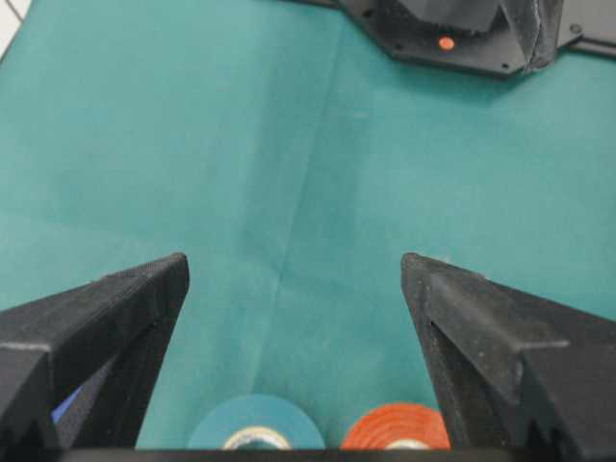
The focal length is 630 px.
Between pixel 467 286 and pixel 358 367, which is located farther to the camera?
pixel 358 367

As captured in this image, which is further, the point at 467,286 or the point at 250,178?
the point at 250,178

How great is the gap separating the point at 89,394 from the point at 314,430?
19.8cm

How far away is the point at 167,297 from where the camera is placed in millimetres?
140

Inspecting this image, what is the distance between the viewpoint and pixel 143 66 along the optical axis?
41.6 cm

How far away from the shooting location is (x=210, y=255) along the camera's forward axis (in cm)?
35.8

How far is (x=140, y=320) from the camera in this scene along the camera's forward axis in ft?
0.404

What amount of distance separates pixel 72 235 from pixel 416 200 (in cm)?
20.5

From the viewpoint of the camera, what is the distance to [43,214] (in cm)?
36.1

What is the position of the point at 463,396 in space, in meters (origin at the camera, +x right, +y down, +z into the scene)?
(0.031, 0.030, 0.121)

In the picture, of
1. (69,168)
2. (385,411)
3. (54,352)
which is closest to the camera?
(54,352)

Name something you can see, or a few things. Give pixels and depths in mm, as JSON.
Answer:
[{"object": "teal tape", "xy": [254, 429], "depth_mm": 302}]

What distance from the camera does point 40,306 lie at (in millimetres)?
105

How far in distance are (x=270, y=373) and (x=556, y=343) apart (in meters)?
0.255

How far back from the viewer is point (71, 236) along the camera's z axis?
1.168 ft

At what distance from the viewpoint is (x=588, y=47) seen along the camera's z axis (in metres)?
0.448

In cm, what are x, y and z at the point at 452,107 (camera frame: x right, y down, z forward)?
(10.1, -9.0, 42.5)

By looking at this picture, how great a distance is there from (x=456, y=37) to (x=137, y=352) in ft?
1.165
